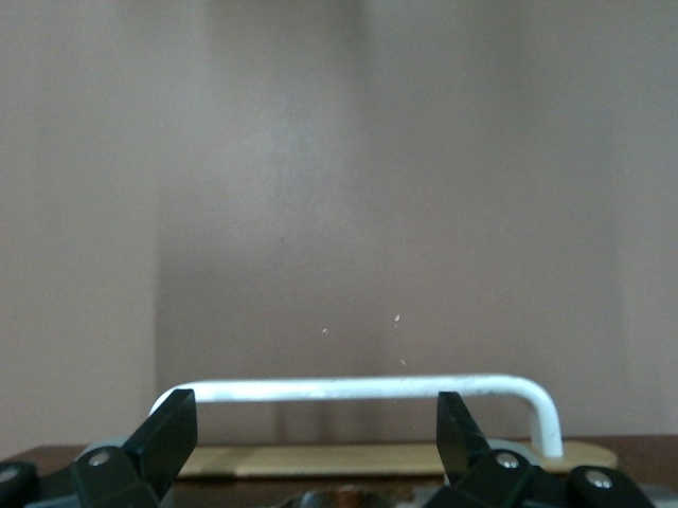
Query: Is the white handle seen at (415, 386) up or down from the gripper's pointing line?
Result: Down
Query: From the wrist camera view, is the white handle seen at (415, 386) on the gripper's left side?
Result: Nope
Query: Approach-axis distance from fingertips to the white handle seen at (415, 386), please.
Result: 9.6 cm
